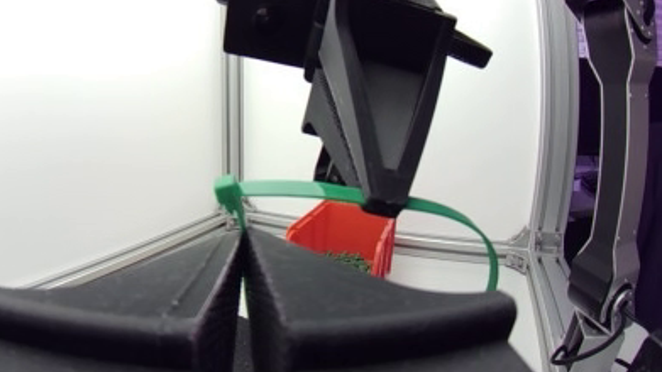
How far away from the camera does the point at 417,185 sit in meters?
0.801

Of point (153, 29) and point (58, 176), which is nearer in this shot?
point (58, 176)

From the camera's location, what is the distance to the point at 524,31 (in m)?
0.661

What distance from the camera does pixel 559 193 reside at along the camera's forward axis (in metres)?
0.665

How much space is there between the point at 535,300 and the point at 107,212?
0.754 metres

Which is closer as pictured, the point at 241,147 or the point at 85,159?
the point at 85,159

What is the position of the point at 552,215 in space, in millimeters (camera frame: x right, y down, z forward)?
(449, 73, 679)

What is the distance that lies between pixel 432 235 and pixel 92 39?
0.763 metres

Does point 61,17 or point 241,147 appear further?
point 241,147

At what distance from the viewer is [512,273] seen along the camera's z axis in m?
0.689

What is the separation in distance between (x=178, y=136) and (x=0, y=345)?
79.3 centimetres

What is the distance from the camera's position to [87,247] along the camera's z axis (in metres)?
0.565

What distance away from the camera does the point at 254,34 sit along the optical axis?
6.59 inches

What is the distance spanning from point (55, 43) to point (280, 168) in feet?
1.867

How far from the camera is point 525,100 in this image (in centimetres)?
69.1

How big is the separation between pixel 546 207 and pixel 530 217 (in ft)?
0.140

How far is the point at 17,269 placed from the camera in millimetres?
433

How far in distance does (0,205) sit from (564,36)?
1000 mm

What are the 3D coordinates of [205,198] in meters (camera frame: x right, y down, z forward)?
(-0.294, 0.034, 0.874)

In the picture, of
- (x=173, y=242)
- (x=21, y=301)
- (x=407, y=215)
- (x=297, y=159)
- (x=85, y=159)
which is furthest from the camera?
(x=297, y=159)

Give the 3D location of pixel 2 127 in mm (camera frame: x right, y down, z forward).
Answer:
(-452, -68, 386)

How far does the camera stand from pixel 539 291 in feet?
1.803

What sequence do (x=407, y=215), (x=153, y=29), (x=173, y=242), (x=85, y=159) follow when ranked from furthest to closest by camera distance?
(x=407, y=215) → (x=173, y=242) → (x=153, y=29) → (x=85, y=159)
